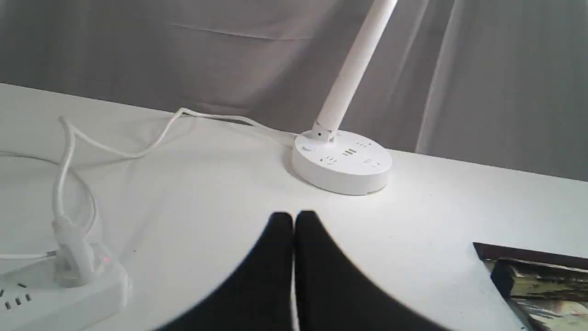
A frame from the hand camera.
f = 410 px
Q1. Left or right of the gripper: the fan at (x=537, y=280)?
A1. With the gripper as reference, the fan at (x=537, y=280) sits to the right.

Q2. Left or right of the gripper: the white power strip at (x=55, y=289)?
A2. With the gripper as reference, the white power strip at (x=55, y=289) sits to the left.

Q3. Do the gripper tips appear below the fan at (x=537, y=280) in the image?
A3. No.

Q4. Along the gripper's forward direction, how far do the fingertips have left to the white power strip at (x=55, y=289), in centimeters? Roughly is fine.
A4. To be level with the white power strip at (x=55, y=289), the gripper must still advance 15 cm.

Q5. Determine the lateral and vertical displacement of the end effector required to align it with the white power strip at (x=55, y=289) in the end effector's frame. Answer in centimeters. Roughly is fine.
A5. To center the white power strip at (x=55, y=289) on the tool axis, the gripper moves 17 cm to the left and 14 cm down.

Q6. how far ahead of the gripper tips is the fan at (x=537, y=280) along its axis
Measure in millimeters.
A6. For the fingertips to be even with the fan at (x=537, y=280), the arm must advance 244 mm.

